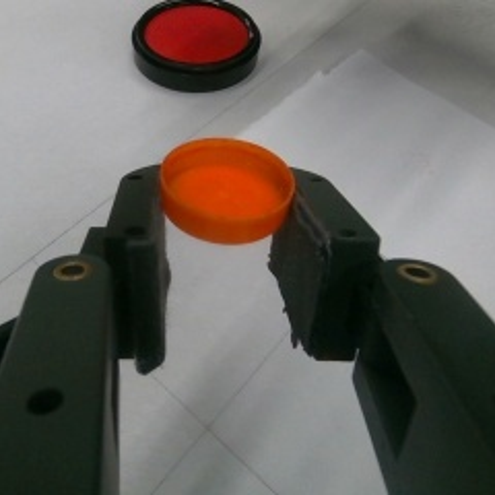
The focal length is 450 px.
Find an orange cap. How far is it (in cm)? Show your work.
Location: (227, 190)
Edge pixels: (161, 191), (293, 191)
Apparent size = 293 - 161 = 132 px
Real size ~ 3.2 cm
Depth = focal length * real size / apparent size = 450 * 3.2 / 132 = 10.9 cm
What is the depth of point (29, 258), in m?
0.176
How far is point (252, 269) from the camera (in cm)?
17.5
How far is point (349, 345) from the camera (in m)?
0.092
